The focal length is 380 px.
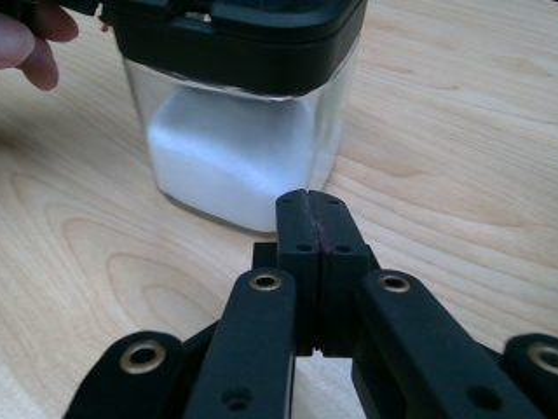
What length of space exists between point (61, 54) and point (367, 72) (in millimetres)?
212

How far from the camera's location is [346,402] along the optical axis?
0.373 ft

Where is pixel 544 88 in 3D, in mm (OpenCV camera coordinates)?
(178, -81, 253)

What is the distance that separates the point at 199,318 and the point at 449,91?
8.33 inches

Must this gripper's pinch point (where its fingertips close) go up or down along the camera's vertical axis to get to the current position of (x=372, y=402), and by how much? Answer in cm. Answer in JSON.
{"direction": "down", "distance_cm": 2.8}

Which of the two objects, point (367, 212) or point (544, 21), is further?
point (544, 21)

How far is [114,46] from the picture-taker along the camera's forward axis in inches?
10.72

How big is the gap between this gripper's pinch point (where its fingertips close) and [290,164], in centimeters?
2.7

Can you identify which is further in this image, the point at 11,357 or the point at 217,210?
the point at 217,210

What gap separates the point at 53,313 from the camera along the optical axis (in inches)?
5.11

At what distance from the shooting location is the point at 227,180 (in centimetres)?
13.9

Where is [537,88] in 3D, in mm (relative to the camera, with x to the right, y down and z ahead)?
(173, -81, 252)

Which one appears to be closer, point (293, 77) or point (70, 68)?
point (293, 77)

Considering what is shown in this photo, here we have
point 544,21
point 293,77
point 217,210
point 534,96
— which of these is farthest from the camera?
point 544,21

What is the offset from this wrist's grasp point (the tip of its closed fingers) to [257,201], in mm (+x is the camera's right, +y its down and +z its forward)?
(-15, -9, 23)

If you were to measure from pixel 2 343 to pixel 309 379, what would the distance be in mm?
100

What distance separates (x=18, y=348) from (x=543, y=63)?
1.156ft

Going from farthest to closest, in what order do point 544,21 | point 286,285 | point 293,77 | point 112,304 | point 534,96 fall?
point 544,21 → point 534,96 → point 112,304 → point 293,77 → point 286,285

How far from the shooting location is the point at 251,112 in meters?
0.122

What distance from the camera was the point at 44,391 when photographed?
11.2 centimetres

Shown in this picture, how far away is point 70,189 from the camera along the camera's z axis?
0.171 meters

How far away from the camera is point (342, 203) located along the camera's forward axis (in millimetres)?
104

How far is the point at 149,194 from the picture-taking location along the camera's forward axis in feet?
0.561

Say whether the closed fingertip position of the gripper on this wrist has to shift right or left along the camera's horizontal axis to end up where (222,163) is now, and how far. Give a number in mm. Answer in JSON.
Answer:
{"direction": "left", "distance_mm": 28}

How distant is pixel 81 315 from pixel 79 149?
0.318 feet

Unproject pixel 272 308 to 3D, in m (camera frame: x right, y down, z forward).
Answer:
(-0.001, 0.017, 0.066)

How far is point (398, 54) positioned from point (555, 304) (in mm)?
202
